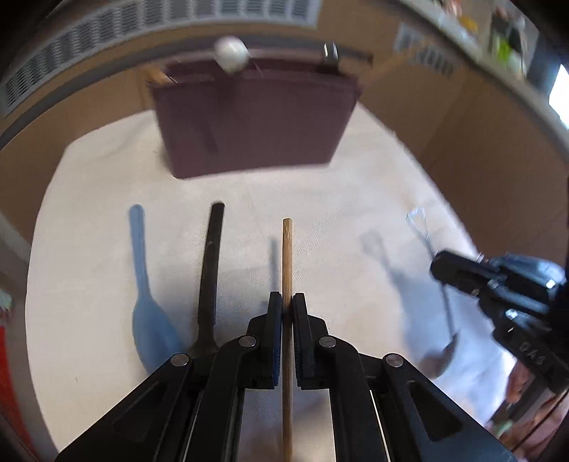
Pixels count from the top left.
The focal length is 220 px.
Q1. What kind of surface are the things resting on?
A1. They are resting on a smooth, pale tabletop.

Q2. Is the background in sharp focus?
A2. No, the background looks blurry.

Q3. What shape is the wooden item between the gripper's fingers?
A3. Long, thin and straight

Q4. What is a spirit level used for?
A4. It is used to check whether a surface is perfectly horizontal or vertical.

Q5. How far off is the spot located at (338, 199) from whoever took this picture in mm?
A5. 213 millimetres

